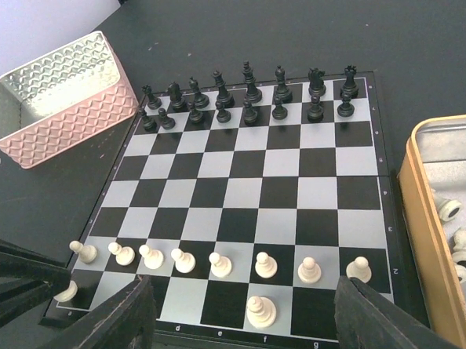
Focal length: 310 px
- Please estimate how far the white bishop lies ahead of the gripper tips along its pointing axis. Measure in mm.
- approximately 70 mm
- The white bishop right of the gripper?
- yep
